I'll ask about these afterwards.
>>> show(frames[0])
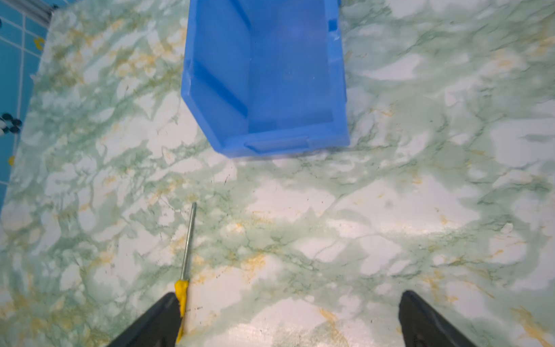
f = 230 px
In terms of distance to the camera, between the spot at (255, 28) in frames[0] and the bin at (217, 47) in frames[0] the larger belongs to the spot at (255, 28) in frames[0].
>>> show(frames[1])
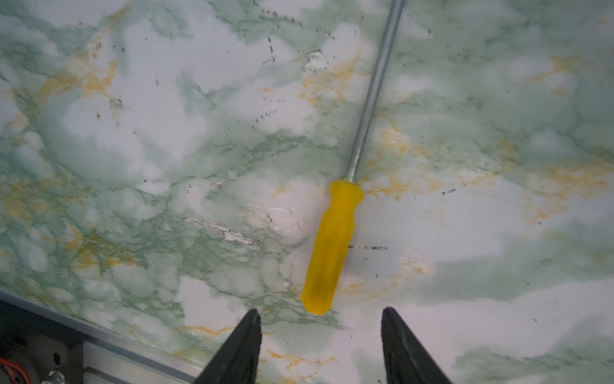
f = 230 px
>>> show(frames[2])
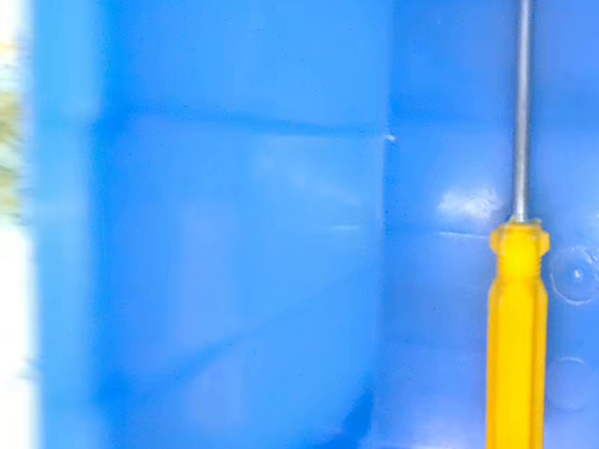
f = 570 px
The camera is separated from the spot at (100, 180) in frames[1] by 15.6 centimeters.
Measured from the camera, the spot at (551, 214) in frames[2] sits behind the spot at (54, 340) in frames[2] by 6.8 centimeters.
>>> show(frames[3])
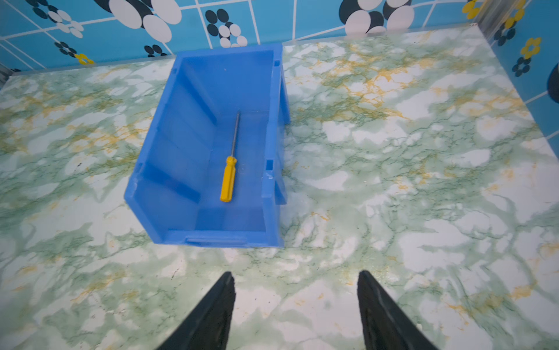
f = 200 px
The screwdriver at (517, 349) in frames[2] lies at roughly 15.0 centimeters from the camera.
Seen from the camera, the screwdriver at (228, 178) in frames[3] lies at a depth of 29.6 centimeters.
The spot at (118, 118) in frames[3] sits 39.6 centimeters from the camera.
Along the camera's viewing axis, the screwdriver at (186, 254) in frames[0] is 30.6 centimeters out.
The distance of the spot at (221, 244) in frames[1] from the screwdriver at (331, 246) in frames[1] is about 7.3 centimeters.
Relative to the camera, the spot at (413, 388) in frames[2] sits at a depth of 18.1 centimeters.
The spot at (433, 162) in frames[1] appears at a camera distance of 11.3 centimeters.
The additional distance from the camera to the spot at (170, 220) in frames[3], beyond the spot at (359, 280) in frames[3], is 15.3 centimeters.
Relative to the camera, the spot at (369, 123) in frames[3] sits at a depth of 33.4 centimeters.
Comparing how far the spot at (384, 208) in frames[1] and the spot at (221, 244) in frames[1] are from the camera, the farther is the spot at (221, 244) in frames[1].
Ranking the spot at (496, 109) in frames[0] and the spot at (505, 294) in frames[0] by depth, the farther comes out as the spot at (496, 109) in frames[0].
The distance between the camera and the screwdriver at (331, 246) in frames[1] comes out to 11.6 centimeters.
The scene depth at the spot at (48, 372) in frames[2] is 9.0 centimeters.
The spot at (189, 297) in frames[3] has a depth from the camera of 25.3 centimeters.
